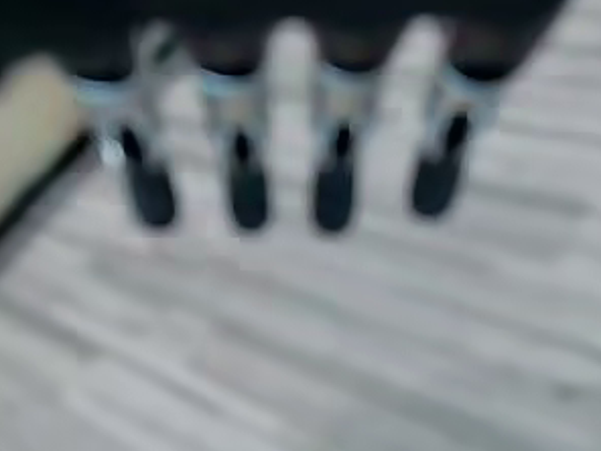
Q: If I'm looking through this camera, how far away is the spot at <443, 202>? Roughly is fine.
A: Roughly 0.15 m.
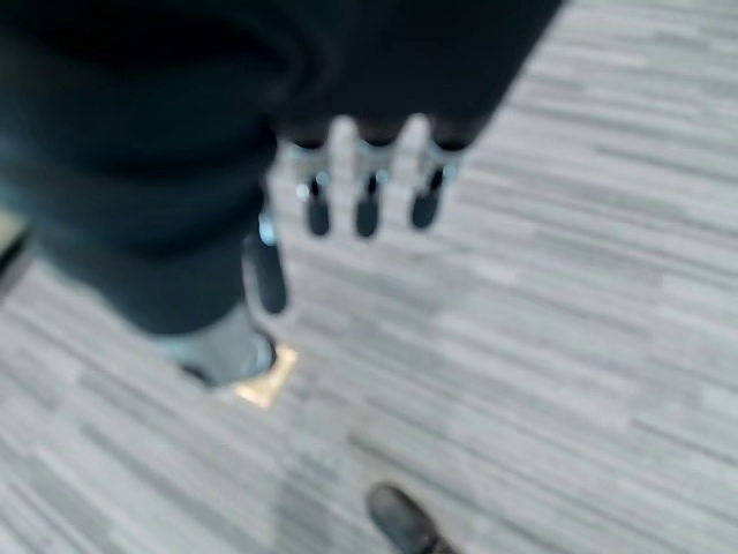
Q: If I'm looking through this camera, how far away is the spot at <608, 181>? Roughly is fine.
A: Roughly 0.79 m.
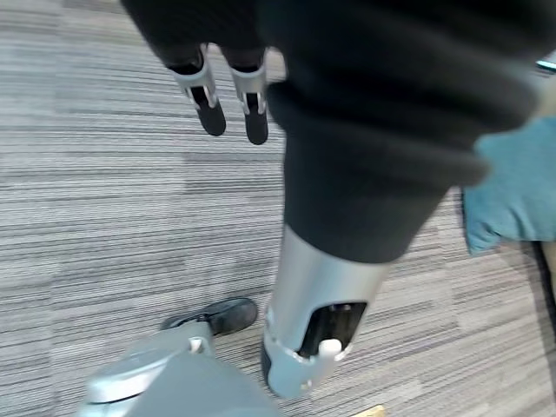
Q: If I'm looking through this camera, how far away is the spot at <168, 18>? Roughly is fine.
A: Roughly 0.07 m.
